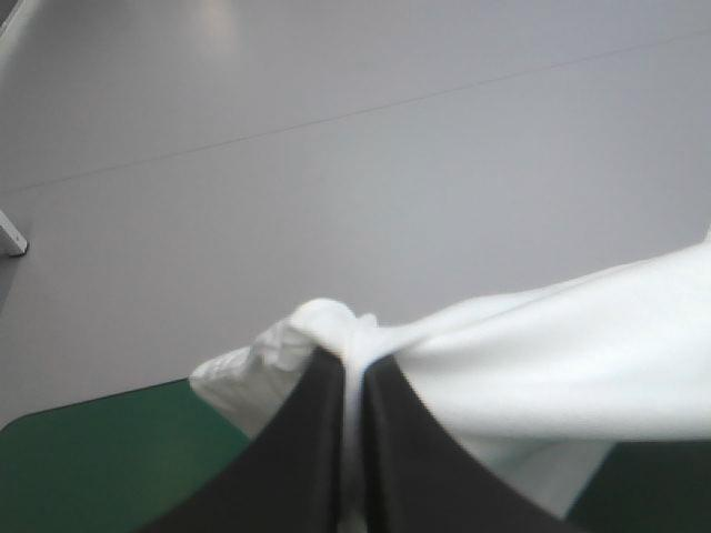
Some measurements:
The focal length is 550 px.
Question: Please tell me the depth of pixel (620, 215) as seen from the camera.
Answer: roughly 56.7 centimetres

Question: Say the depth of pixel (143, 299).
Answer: roughly 60.7 centimetres

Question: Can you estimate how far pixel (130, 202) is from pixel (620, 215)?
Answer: roughly 59.1 centimetres

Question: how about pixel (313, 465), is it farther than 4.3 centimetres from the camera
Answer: yes

